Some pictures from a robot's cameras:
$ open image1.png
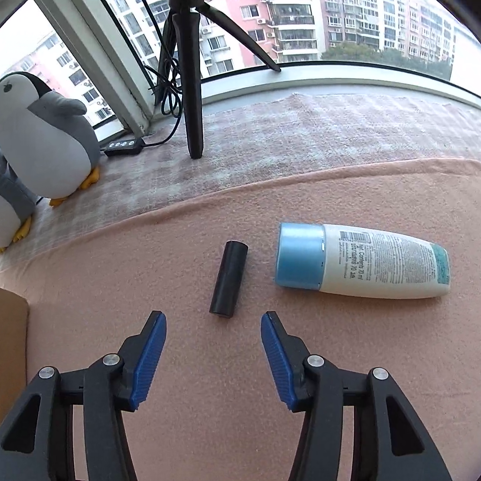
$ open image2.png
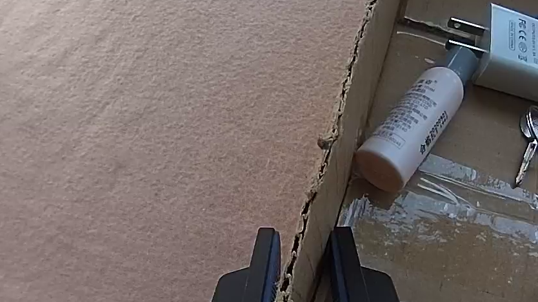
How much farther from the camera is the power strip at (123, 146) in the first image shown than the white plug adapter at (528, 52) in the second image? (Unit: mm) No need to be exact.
125 millimetres
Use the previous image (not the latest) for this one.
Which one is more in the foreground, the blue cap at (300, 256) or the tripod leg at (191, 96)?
The blue cap
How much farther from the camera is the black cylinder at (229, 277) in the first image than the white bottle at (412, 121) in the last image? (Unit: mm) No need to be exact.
20 millimetres
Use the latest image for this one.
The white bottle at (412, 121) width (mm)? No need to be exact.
20 millimetres
